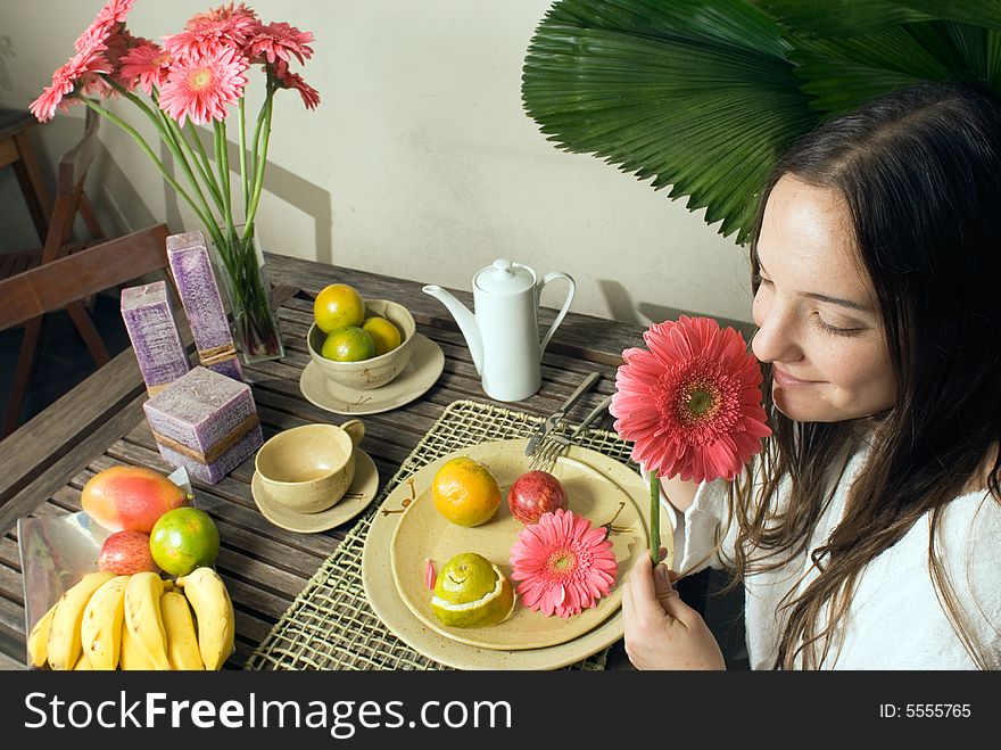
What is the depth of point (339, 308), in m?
1.273
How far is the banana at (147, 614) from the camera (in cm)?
84.7
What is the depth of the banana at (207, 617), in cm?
87.5
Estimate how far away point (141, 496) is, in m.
1.002
